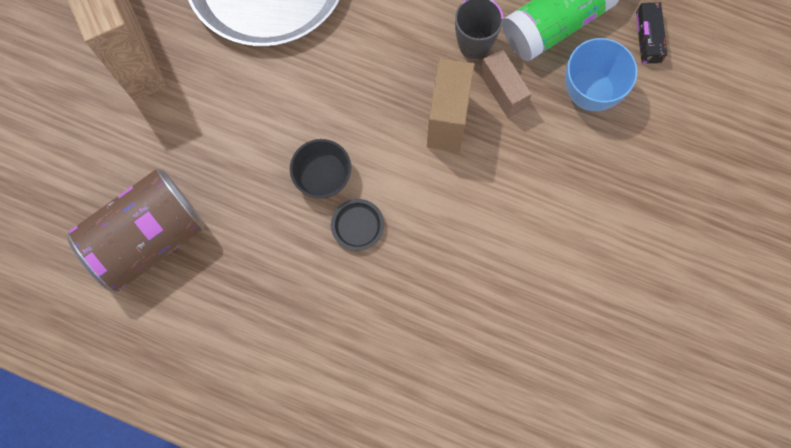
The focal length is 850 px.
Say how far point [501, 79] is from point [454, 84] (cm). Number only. 6.9
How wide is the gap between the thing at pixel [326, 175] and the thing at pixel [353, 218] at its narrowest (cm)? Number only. 1.1
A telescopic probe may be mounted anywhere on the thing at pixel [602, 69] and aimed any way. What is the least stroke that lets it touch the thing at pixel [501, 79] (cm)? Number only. 3.8
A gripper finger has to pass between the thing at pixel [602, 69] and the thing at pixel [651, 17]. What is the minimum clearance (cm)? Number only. 3.1
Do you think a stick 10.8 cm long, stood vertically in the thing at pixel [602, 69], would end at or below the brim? No.
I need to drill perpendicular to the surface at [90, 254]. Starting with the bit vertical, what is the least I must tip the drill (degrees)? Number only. 11
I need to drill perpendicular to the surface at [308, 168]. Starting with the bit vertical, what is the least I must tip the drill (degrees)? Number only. 1
